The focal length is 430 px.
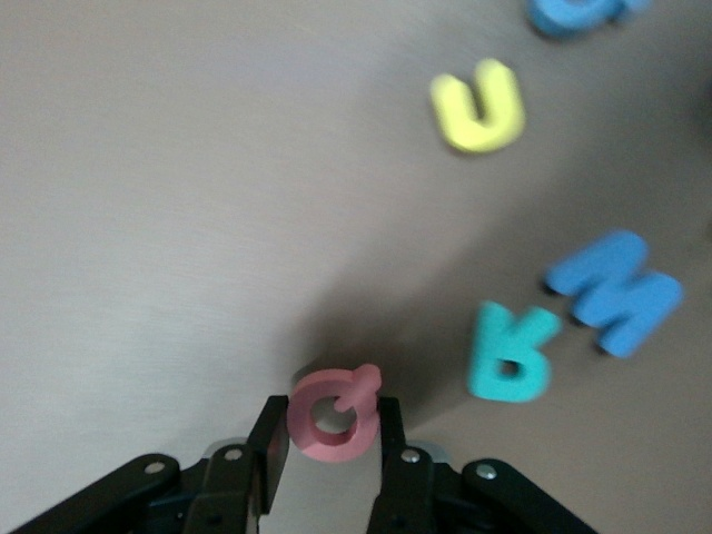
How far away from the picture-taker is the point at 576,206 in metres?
0.148

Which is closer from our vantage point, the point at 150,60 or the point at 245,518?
the point at 245,518

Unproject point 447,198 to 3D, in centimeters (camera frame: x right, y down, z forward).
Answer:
(3.1, -2.5, 15.0)

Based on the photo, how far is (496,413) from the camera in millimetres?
162

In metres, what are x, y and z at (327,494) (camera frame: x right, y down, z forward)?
(-0.013, 0.089, 0.172)

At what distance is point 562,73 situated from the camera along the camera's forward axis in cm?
14.1

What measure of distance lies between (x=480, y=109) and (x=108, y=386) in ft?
0.572

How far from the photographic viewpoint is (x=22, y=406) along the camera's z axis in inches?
6.85

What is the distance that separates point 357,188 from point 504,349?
76 millimetres

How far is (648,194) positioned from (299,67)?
126 millimetres

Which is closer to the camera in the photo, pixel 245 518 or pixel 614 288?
pixel 245 518

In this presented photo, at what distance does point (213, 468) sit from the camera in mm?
110

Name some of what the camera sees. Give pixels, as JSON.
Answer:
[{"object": "red round lower-case letter", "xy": [332, 414]}]

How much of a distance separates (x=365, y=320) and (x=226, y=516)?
85mm

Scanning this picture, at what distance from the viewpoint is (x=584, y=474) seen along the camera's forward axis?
16.3 centimetres

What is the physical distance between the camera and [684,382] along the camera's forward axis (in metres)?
0.155

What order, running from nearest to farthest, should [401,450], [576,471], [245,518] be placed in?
[245,518] < [401,450] < [576,471]

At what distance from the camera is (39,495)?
0.593 feet
